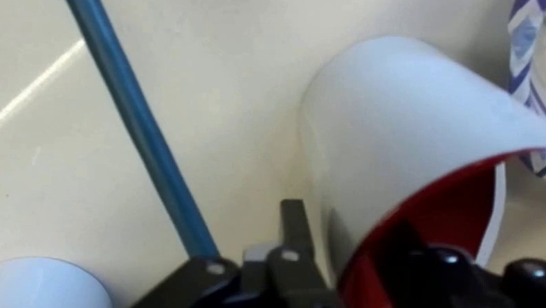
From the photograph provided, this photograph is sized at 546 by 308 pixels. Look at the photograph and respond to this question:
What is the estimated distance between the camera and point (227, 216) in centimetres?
25.0

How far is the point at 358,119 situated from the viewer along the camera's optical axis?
0.17m

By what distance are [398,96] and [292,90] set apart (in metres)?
0.07

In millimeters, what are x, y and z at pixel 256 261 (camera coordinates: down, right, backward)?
(28, -4, -132)

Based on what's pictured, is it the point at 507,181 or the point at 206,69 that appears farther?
the point at 507,181

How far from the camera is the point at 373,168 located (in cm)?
14.4

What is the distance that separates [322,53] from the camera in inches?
8.47

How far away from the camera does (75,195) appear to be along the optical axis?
0.23 meters

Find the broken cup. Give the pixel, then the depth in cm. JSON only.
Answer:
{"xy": [395, 120], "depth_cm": 15.2}

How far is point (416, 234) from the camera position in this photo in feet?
0.47

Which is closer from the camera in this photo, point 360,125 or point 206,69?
point 360,125

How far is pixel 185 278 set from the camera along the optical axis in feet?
0.37

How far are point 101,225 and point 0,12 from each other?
0.10 m

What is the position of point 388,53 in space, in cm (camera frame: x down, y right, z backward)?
(-3.7, 4.3, -19.5)

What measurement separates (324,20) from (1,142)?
0.15 meters

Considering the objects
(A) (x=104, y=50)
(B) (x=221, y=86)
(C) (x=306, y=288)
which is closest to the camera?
(C) (x=306, y=288)

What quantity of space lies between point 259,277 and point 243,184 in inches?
4.68

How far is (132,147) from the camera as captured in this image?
22.4cm
